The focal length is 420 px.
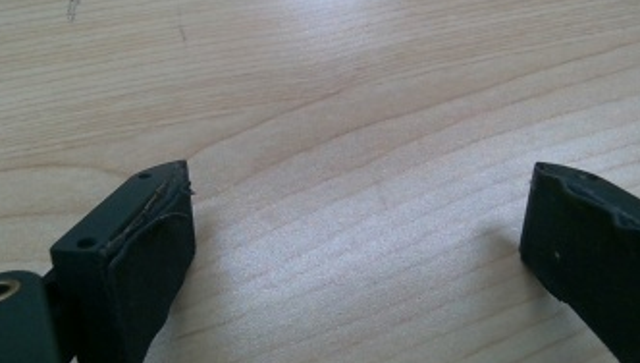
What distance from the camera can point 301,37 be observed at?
129mm

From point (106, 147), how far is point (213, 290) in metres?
0.05

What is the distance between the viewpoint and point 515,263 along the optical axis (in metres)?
0.10

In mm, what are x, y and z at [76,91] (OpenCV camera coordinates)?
(-72, -26, 121)

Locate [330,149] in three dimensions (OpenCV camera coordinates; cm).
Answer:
(0.3, -0.9, 11.6)

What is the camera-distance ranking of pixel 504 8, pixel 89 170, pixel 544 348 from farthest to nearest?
pixel 504 8, pixel 89 170, pixel 544 348

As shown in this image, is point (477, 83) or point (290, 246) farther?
point (477, 83)

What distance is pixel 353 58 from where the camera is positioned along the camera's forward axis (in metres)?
0.13

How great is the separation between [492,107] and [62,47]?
13.1cm

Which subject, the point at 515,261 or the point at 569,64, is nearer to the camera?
the point at 515,261

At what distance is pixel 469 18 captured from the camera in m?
0.13

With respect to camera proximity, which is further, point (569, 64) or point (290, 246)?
point (569, 64)

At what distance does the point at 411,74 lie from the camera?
0.12 m

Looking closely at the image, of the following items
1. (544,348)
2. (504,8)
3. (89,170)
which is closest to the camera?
(544,348)

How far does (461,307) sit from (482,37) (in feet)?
0.27

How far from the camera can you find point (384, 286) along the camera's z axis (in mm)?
99

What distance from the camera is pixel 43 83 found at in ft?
0.40

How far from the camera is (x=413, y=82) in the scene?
124 mm

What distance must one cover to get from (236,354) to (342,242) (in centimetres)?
3.6

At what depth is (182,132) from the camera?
117 mm

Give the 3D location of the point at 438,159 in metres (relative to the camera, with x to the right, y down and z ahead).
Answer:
(0.032, -0.006, 0.114)

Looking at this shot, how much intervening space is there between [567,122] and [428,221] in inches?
2.04
